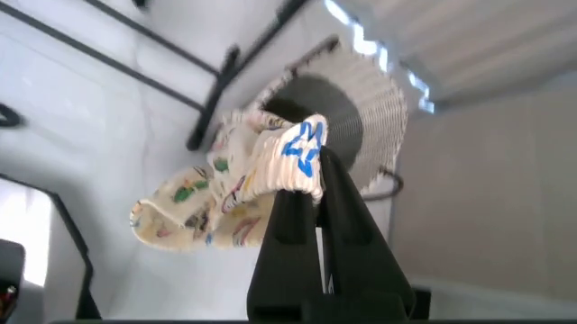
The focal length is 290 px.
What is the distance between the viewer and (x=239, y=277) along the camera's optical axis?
92.2 centimetres

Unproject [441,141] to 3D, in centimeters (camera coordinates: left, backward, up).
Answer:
(-69.3, -132.3, 10.6)

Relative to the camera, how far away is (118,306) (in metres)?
0.740

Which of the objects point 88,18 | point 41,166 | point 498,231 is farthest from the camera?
point 498,231

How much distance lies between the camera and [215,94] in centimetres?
95.0

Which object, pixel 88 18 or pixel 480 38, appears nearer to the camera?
pixel 88 18

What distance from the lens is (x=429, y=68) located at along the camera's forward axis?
1.507 m

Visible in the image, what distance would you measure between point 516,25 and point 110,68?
1.477 metres

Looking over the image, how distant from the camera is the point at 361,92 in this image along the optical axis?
2.742 ft

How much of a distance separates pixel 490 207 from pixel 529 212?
113mm

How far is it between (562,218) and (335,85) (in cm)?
82.6

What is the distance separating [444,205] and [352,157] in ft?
1.932

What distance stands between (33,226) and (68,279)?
108 millimetres

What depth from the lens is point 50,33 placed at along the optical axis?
0.744 meters

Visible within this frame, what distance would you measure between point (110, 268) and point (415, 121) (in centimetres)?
140.4

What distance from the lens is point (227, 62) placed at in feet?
3.258

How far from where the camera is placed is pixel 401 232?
128.1 cm

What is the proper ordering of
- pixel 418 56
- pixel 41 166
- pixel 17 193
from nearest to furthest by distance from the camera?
pixel 17 193 → pixel 41 166 → pixel 418 56

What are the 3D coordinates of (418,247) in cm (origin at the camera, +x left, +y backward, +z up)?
(-53.6, -120.1, -33.8)

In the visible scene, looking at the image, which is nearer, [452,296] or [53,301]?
[53,301]

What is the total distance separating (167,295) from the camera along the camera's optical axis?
80.6 cm

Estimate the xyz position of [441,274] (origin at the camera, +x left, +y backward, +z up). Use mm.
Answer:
(-576, -1098, -411)

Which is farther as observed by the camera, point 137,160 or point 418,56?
point 418,56
